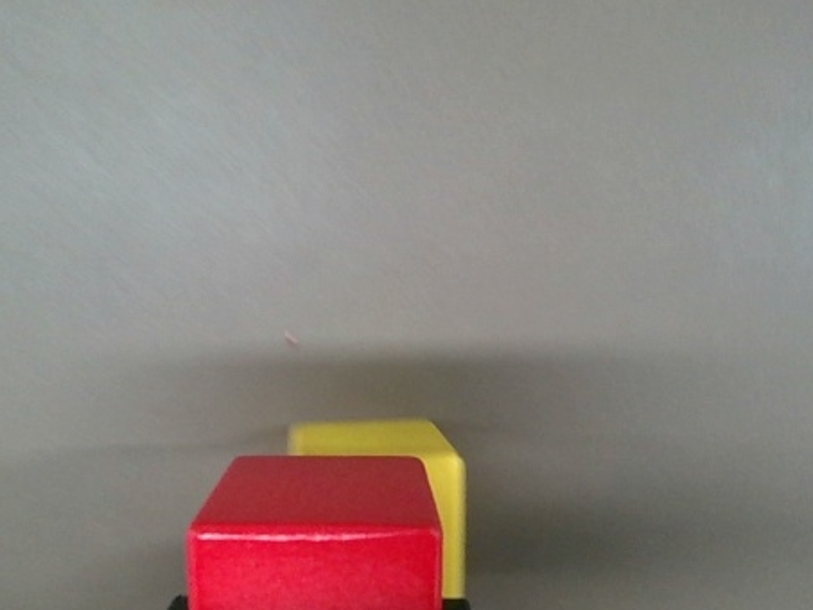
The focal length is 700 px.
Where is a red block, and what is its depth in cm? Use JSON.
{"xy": [314, 598], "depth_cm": 13.7}
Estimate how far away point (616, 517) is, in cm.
25.3
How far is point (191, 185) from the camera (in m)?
0.222
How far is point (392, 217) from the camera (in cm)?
22.9
